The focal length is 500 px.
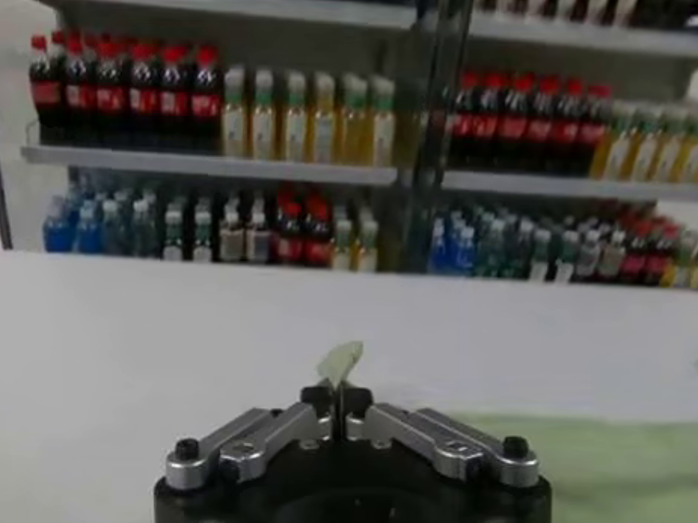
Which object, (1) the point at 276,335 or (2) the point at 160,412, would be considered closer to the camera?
(2) the point at 160,412

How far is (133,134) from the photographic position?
1.149 m

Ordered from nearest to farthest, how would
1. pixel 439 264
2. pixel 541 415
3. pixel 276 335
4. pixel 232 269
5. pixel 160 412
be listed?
pixel 160 412, pixel 541 415, pixel 276 335, pixel 232 269, pixel 439 264

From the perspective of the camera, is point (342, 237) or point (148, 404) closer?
point (148, 404)

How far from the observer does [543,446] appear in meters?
0.278

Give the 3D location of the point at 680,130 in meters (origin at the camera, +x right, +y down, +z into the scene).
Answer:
(0.844, -0.334, 1.354)

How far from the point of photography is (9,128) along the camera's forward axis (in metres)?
1.273

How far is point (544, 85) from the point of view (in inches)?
50.82

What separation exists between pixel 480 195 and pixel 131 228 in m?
1.023

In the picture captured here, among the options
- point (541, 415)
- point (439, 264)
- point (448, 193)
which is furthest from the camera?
point (448, 193)

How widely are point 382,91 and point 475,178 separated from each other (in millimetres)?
315

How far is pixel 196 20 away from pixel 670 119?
1.263 metres

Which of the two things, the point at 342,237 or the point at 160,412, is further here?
the point at 342,237

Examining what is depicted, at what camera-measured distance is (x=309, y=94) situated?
121.7 cm

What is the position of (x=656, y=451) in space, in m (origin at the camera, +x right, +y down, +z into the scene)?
(0.169, 0.105, 0.286)

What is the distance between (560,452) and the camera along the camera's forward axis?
0.275 m

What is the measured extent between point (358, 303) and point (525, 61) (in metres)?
1.375

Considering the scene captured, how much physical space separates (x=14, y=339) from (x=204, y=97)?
95.5 centimetres

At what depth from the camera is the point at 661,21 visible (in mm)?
1300

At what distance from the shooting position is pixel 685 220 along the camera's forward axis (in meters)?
1.668

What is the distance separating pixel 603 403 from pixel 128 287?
34.8cm

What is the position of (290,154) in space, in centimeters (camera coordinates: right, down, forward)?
(-14.6, -26.0, 121.6)

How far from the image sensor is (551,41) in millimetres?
1233
